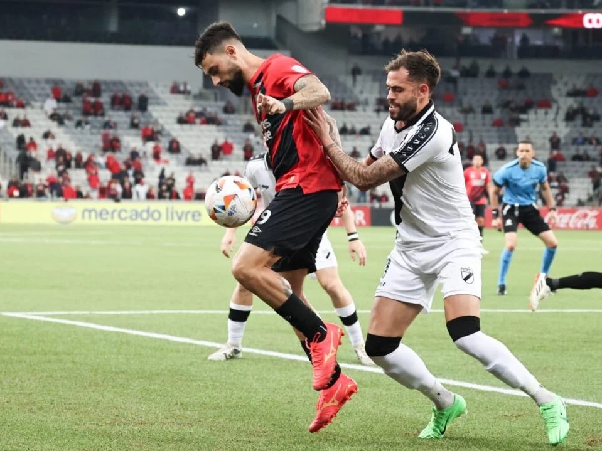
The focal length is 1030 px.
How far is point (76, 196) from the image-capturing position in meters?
39.9

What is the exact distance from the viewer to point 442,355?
9.41 metres

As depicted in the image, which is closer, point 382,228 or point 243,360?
point 243,360

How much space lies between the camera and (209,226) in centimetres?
3831

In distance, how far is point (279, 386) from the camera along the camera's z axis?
7746mm

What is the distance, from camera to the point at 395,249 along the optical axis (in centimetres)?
631

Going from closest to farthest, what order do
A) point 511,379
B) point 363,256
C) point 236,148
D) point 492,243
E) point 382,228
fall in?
1. point 511,379
2. point 363,256
3. point 492,243
4. point 382,228
5. point 236,148

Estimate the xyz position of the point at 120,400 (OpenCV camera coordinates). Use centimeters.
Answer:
(-122, 118, 695)

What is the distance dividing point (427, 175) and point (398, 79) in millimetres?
594

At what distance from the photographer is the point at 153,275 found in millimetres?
18155

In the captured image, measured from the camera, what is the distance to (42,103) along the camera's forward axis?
156 ft

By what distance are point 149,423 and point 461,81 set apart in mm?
49810

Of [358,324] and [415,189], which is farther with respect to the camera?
[358,324]

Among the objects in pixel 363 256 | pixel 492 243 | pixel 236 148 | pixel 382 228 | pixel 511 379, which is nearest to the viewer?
pixel 511 379

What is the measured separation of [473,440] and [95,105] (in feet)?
143

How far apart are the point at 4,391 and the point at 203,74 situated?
155ft

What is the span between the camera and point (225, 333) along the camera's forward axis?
427 inches

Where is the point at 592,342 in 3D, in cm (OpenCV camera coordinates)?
(295, 119, 1041)

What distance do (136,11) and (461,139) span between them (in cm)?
1852

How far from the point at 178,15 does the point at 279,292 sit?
50427 mm

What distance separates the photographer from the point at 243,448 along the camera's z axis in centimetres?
562

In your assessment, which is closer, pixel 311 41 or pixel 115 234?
pixel 115 234

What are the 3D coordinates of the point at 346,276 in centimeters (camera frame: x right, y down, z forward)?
(83, 94, 1886)
